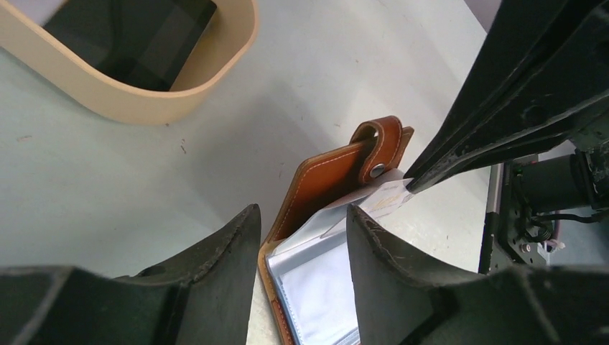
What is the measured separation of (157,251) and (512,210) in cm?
37.8

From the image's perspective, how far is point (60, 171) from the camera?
0.137m

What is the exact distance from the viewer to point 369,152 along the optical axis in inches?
6.12

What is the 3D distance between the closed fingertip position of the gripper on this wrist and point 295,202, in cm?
0.6

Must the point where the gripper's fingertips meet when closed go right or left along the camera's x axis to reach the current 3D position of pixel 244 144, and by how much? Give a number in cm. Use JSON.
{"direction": "left", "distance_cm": 3.7}

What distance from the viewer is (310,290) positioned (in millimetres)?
193

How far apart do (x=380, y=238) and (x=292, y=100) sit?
0.488ft

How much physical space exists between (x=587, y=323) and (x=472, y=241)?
12.74 inches

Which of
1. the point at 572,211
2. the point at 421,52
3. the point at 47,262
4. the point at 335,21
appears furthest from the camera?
the point at 572,211

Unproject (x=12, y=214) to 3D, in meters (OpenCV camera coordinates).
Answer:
(-0.119, 0.017, 0.124)

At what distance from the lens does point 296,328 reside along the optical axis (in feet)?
0.591

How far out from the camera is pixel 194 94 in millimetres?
136

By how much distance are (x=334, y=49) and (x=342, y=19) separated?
0.040 m

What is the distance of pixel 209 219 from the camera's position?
0.169 m

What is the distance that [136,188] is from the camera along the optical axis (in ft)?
0.500

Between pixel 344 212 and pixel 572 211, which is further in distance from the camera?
pixel 572 211

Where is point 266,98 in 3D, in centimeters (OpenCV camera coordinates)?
(-2.7, -5.1, 21.1)

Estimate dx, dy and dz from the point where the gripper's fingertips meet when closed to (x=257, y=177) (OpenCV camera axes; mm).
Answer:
(-29, -15, 43)

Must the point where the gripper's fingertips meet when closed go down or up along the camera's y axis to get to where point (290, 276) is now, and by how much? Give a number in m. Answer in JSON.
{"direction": "down", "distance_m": 0.045}

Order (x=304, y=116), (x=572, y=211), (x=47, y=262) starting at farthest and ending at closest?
(x=572, y=211) → (x=304, y=116) → (x=47, y=262)

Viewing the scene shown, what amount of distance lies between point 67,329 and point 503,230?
397mm

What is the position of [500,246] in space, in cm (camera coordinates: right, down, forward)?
(21.6, 8.1, 34.0)

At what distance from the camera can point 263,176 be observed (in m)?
0.195

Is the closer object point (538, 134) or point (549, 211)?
point (538, 134)

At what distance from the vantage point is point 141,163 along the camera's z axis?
156 mm

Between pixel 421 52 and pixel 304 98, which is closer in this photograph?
pixel 304 98

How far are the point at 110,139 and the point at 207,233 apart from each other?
6.7cm
